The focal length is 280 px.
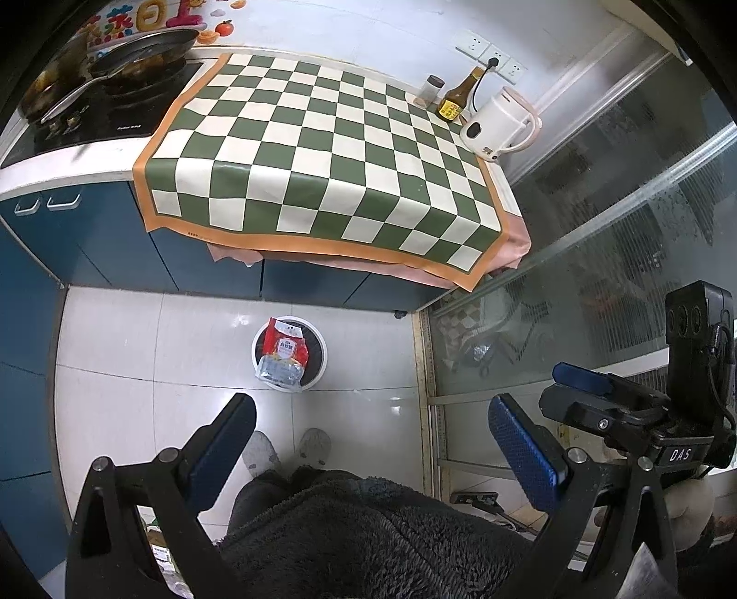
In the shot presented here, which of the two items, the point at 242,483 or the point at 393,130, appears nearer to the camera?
the point at 393,130

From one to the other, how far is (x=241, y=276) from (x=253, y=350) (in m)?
0.244

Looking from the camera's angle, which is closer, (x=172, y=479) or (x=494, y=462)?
(x=172, y=479)

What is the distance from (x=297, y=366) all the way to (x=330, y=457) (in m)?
0.463

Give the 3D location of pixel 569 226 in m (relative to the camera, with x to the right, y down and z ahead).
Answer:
(0.613, -0.267, 0.684)

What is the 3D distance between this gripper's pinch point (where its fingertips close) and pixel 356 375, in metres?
1.092

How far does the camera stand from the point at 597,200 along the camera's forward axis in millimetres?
576

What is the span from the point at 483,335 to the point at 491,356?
0.316ft

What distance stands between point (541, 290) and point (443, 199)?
1.554 ft

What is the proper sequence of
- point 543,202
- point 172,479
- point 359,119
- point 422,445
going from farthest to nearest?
1. point 422,445
2. point 543,202
3. point 359,119
4. point 172,479

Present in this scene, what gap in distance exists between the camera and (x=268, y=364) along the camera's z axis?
81.7cm

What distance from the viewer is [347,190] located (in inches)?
19.69

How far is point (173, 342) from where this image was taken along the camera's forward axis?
92.8 centimetres

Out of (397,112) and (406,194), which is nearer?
(406,194)

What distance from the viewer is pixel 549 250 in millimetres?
750

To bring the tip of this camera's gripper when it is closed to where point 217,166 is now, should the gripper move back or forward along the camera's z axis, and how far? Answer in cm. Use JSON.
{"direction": "forward", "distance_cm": 26.8}

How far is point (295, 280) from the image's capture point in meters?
0.906

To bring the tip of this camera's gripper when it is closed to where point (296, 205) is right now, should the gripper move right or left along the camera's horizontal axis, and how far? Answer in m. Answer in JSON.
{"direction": "left", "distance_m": 0.142}

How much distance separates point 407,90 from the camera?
73.0cm

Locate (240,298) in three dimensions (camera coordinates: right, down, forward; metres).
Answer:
(-0.541, -0.061, 1.095)

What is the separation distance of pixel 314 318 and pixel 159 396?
2.450 feet

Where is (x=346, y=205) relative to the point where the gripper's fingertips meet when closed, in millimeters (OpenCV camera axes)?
(-46, -247, 403)

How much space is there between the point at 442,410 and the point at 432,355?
0.894 ft

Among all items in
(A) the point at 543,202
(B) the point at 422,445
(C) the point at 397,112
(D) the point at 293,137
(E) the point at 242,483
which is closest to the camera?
(D) the point at 293,137

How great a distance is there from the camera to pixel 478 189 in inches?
26.39

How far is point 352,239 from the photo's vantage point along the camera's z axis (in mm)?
630

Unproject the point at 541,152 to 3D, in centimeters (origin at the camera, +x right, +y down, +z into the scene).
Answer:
(57.4, -53.9, 70.8)
